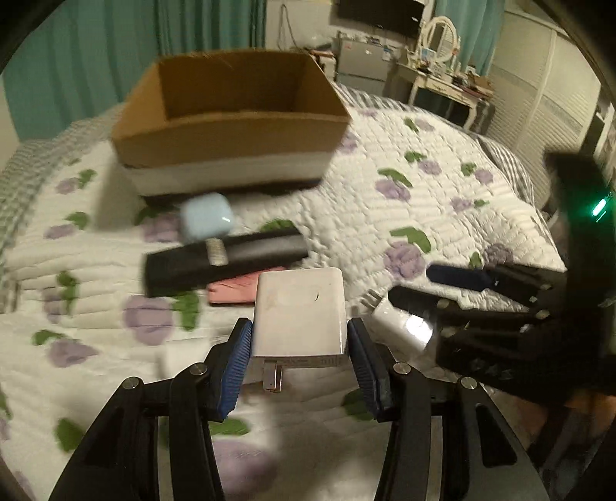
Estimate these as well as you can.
the big white charger block near (299, 314) camera depth (cm): 11
the open cardboard box near (231, 127) z-depth (cm): 16
deeper of the pink card near (233, 291) and the spot at pixel (449, 94): spot at pixel (449, 94)
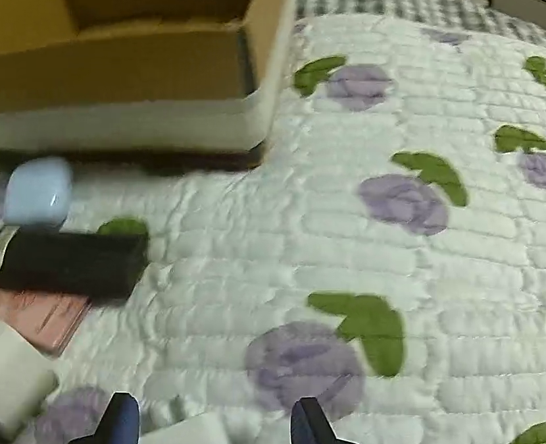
the flowered quilt near (446, 279) camera depth (cm): 18
the spot at pixel (217, 2) z-depth (cm): 32
deeper of the spot at pixel (181, 191) and the spot at pixel (152, 101): spot at pixel (181, 191)
